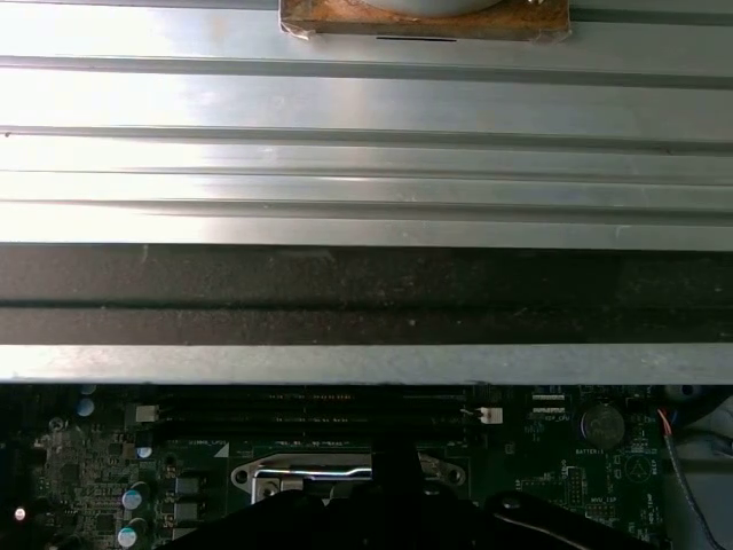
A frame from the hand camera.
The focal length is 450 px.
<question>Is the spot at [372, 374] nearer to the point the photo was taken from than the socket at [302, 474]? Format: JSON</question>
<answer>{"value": true}</answer>
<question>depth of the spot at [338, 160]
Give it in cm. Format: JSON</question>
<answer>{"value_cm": 24.4}</answer>
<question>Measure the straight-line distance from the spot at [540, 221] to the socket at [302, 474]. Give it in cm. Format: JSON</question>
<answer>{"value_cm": 17.4}</answer>
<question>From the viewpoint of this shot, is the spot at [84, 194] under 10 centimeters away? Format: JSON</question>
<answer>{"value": false}</answer>
